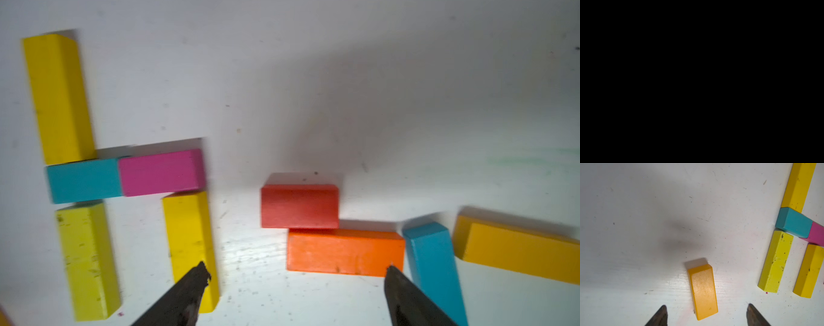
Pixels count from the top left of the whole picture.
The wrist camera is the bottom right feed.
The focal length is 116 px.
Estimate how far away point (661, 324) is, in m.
0.083
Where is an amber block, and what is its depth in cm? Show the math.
Location: (703, 291)
Endpoints: (699, 266), (708, 316)
Span in pixels = √((708 - 699)² + (316 - 266)²) = 51 px
True span ≈ 6.2 cm
Distance from the camera = focal length · true span / span in pixels = 116 · 6.2 / 51 = 14.1 cm
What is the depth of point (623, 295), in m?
0.126
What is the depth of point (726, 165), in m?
0.143
